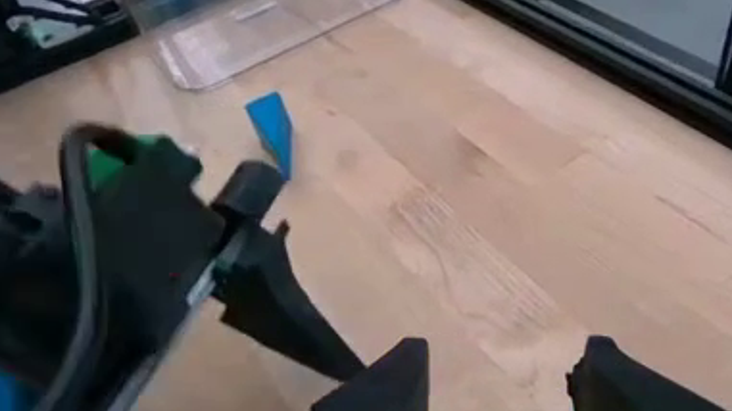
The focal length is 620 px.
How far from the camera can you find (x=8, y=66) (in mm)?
611

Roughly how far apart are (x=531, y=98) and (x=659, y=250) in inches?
6.29

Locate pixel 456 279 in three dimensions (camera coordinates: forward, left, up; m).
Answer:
(0.338, -0.050, -0.041)

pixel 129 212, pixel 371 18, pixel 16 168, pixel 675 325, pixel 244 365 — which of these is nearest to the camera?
pixel 129 212

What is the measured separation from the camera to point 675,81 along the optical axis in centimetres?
38.9

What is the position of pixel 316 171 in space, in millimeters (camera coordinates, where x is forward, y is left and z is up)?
(434, 32, 22)

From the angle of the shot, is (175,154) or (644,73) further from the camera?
(644,73)

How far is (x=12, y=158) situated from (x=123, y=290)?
1.297 feet

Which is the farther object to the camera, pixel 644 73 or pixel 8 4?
pixel 8 4

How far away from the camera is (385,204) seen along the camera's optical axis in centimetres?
39.4

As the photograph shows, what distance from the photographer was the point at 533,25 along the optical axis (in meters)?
0.486

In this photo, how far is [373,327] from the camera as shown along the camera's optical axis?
1.078ft

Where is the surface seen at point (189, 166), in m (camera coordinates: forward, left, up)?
(0.208, 0.055, 0.012)

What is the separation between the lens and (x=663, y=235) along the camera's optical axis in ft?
1.065

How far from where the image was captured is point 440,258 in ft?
1.154

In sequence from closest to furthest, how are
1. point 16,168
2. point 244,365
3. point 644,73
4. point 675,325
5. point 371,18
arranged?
point 675,325 → point 244,365 → point 644,73 → point 16,168 → point 371,18

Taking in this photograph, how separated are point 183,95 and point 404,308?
30.6 centimetres

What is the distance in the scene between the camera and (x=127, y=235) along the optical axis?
193 millimetres

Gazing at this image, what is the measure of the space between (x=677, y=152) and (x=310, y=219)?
0.232 m

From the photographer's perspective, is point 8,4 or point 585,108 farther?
point 8,4

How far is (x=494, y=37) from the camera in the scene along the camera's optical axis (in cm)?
50.5

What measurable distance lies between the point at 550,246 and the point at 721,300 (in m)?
0.093

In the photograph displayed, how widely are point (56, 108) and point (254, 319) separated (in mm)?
391
